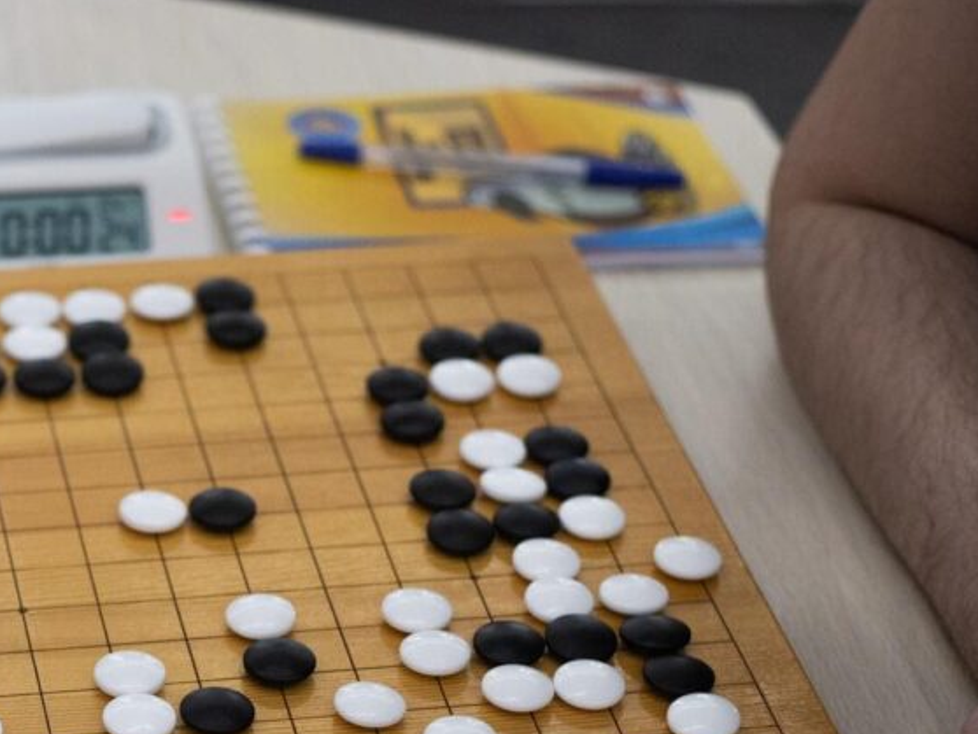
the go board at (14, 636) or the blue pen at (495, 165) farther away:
the blue pen
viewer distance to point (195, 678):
38.0 inches
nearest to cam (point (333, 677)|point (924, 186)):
point (333, 677)
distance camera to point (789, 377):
44.9 inches
